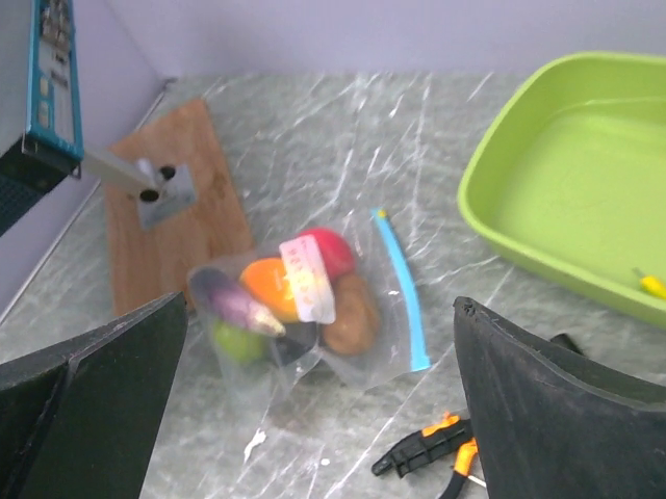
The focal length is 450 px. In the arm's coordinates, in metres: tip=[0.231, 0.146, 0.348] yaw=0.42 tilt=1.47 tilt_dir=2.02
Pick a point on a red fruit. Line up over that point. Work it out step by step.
Red fruit: at (336, 252)
Going straight down, the gripper lands at: (447, 461)
Gap right in the image ≈ -0.084 m
Gap up in the image ≈ 0.204 m
Image right, in the arm's axes = (cos(yaw), sin(yaw)) = (cos(0.42), sin(0.42)) = (0.913, 0.408)
Image up, in the arm's axes = (-sin(yaw), cos(yaw)) = (-0.408, 0.913)
Move = gap right × image right + gap up × image up = -0.084 × (0.913, 0.408) + 0.204 × (-0.408, 0.913) = (-0.160, 0.152) m
Goal = tip + move = (0.231, 0.146) + (-0.160, 0.152) = (0.071, 0.298) m
Distance to move = √((-0.160)² + 0.152²) = 0.221 m
Lined up before the move (within 0.02 m)? 0.221 ≥ 0.02, so no
